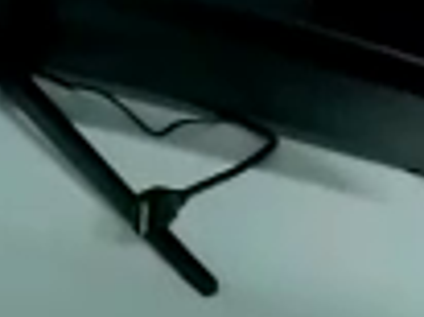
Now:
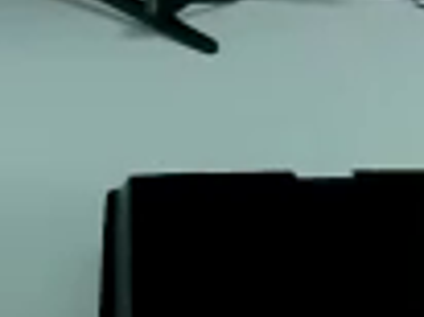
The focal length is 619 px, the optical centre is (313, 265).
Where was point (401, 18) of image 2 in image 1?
[420, 218]
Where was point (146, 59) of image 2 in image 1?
[124, 294]
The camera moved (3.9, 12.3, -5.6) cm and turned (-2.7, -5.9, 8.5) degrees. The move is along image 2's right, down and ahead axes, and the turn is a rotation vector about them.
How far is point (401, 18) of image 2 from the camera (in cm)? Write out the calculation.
Match in image 1: (420, 218)
Lens distortion: too large to triangulate
Depth by eye ≈ 43.4 cm
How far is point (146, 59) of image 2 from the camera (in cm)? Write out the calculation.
Match in image 1: (124, 294)
Lens distortion: too large to triangulate
Depth by eye ≈ 32.5 cm
